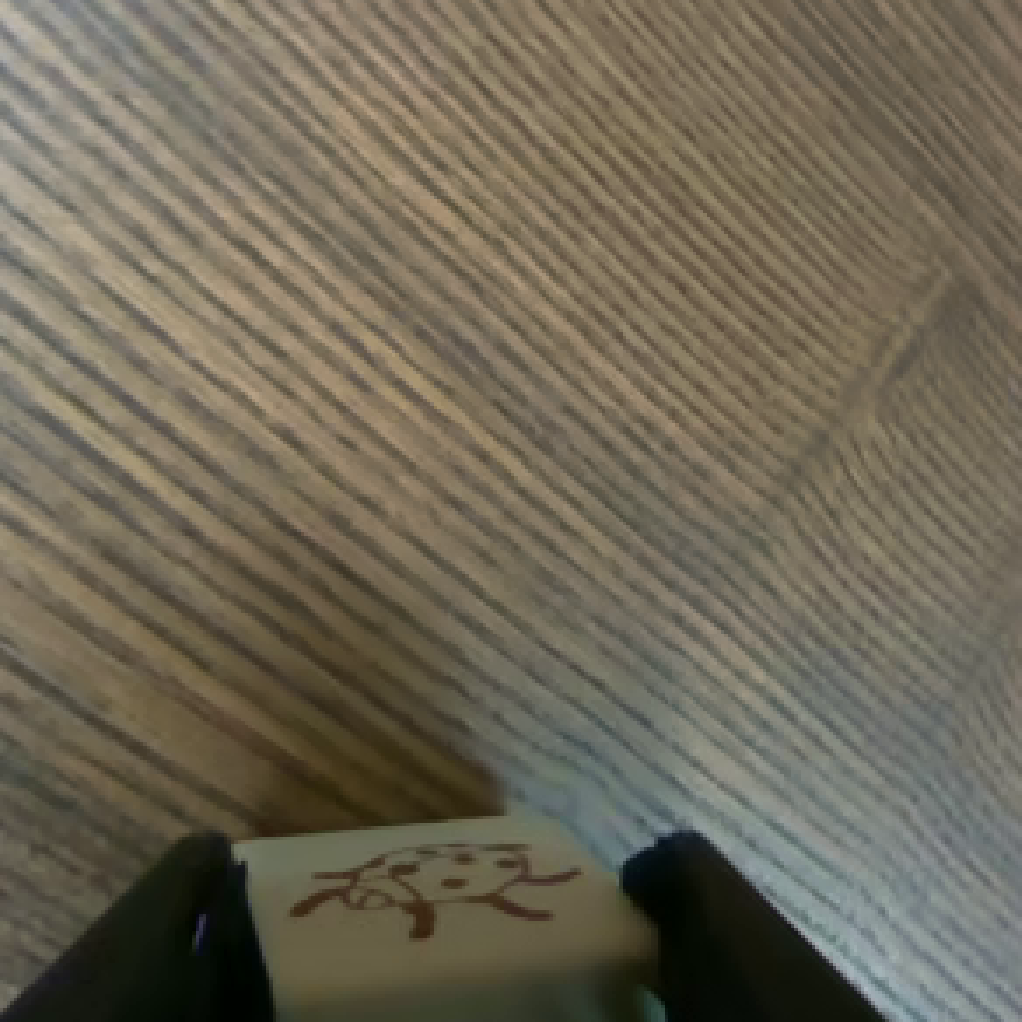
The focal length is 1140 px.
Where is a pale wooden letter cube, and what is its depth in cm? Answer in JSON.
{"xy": [460, 946], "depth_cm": 8.2}
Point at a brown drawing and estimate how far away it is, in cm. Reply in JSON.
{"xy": [428, 876], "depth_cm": 9.3}
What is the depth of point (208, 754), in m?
0.104
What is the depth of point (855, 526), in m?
0.129
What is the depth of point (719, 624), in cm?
12.4
